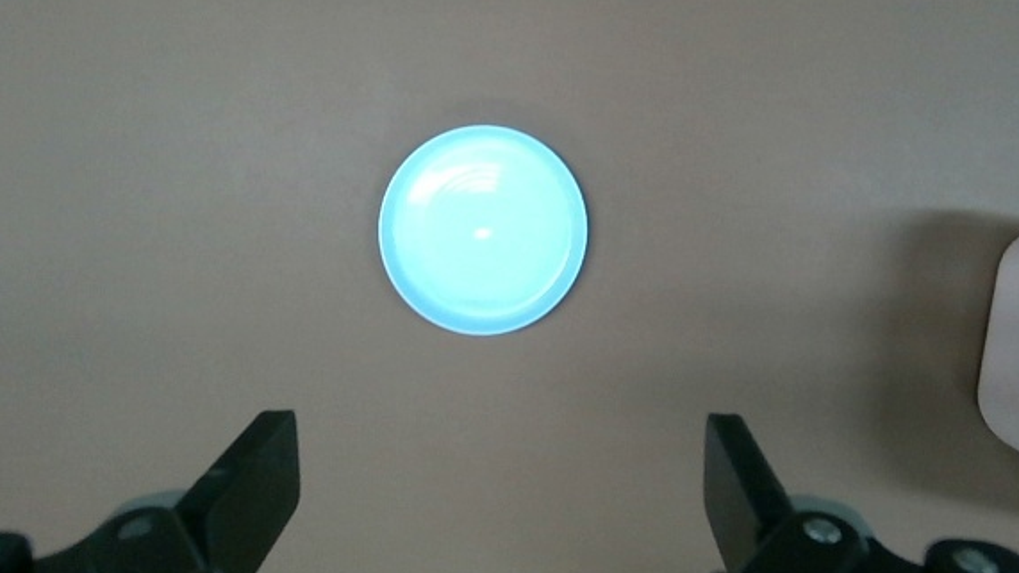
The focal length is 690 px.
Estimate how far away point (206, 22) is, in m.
0.648
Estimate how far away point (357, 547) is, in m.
0.622
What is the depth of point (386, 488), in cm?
62.4
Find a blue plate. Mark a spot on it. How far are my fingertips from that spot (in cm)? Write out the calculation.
Where the fingertips would meet: at (501, 453), depth ≈ 16.4 cm
Blue plate: at (480, 211), depth ≈ 62.8 cm
Forward = object depth - fingertip depth = 62.8 - 16.4 = 46.4 cm
Right of the fingertips ≈ -4.7 cm
Down from the fingertips ≈ -4.4 cm
Total distance = √(forward² + right² + down²) = √(46.4² + (-4.7)² + (-4.4)²) = 46.8 cm
